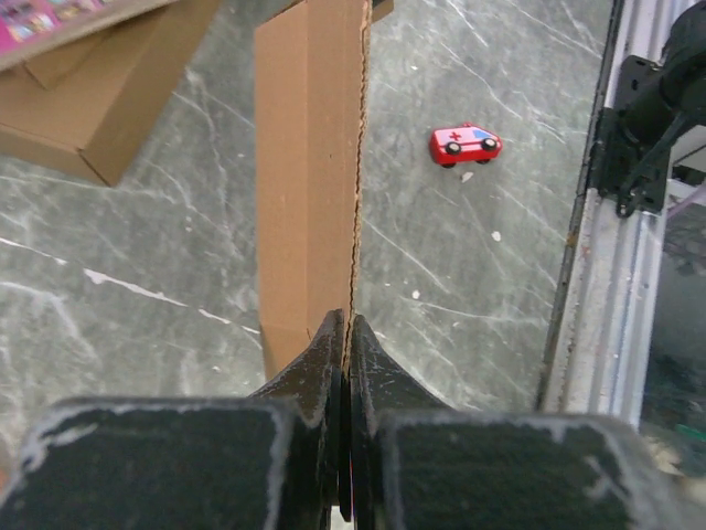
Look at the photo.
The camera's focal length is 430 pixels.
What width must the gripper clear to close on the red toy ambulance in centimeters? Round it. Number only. 4
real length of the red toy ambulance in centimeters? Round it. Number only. 7
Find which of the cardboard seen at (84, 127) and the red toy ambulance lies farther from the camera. red toy ambulance
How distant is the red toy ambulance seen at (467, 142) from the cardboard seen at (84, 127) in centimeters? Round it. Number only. 36
